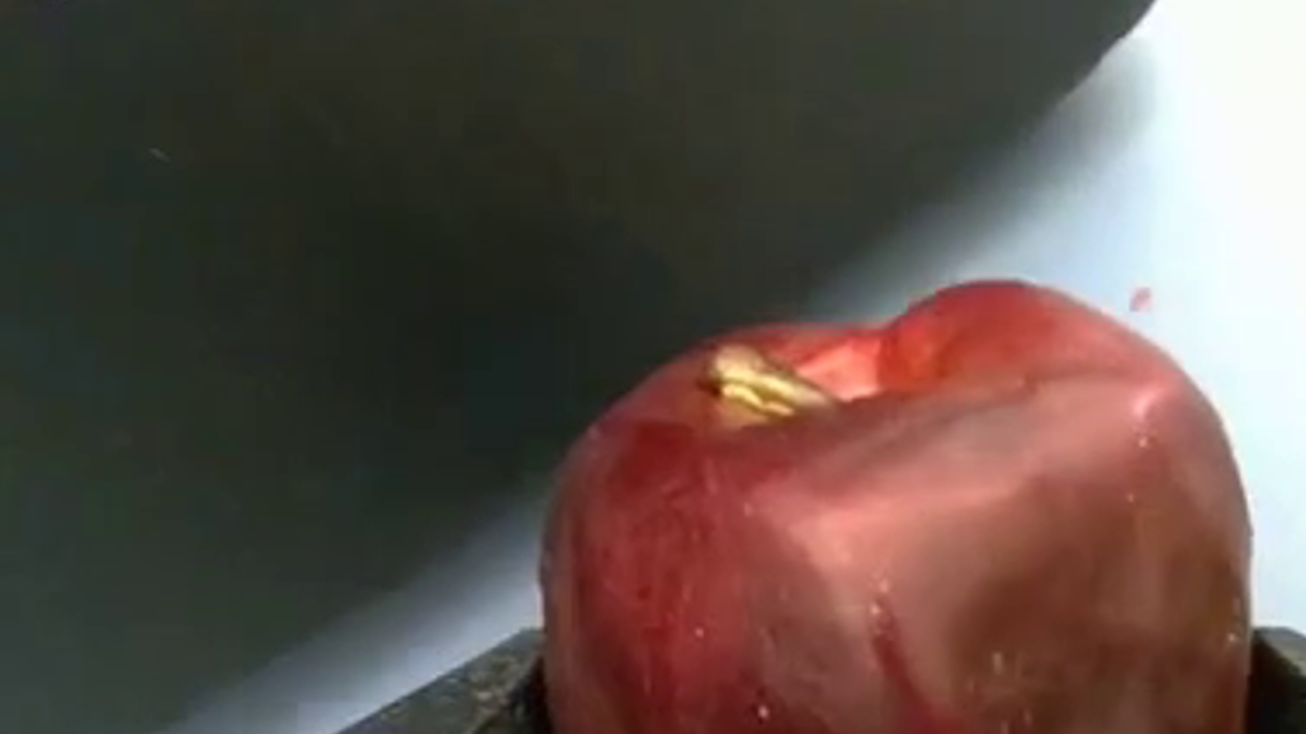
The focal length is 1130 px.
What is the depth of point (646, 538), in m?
0.086
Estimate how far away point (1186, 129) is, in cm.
20.4
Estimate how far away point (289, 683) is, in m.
0.180
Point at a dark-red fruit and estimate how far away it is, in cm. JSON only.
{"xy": [898, 704], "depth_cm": 7.6}
